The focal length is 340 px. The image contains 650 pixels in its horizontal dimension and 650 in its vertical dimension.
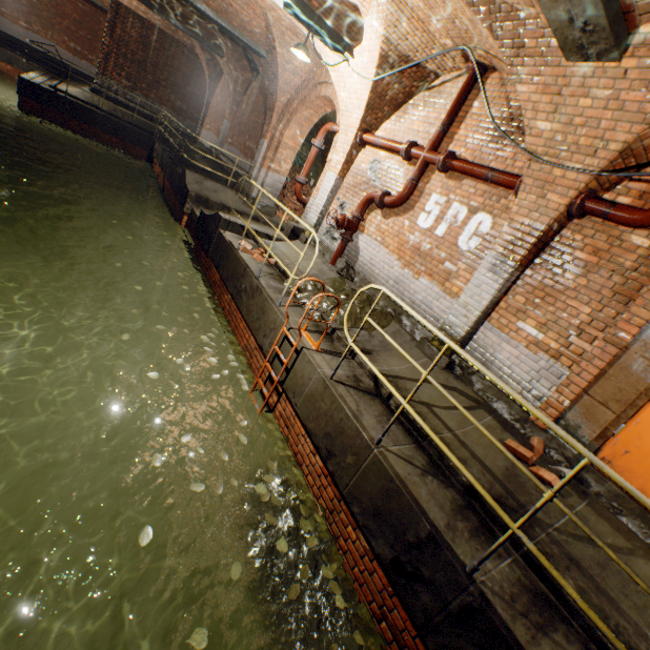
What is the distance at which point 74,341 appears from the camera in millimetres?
9650

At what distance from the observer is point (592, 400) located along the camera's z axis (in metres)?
3.92

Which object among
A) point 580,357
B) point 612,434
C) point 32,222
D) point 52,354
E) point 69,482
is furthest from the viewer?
point 32,222

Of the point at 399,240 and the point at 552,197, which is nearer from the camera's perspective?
the point at 552,197

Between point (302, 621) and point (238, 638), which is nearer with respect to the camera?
point (302, 621)

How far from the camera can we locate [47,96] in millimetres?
13667

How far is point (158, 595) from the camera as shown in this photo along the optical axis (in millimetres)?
5433

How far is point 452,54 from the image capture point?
18.8ft

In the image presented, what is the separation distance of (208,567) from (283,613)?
2172 millimetres

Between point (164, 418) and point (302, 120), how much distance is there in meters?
9.81

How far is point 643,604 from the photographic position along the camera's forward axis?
2982 mm

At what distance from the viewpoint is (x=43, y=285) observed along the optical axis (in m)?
11.3

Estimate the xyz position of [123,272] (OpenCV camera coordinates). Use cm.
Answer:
(-813, -210, 1346)

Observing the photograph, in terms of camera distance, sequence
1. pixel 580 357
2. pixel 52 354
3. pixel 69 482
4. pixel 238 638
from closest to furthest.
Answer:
pixel 580 357, pixel 238 638, pixel 69 482, pixel 52 354

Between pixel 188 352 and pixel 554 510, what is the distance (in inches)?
294

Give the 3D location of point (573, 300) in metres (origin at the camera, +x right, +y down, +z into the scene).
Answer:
(3.13, -0.31, 4.27)

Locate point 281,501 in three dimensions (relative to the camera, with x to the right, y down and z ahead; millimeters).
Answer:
(-590, 2364, 4537)

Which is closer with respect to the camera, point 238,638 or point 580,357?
point 580,357

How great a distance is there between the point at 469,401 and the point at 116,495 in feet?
22.1

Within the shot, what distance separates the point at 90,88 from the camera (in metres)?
17.3

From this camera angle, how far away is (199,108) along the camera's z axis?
18.2 m

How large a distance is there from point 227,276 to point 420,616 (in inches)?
238

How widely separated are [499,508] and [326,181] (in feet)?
25.6
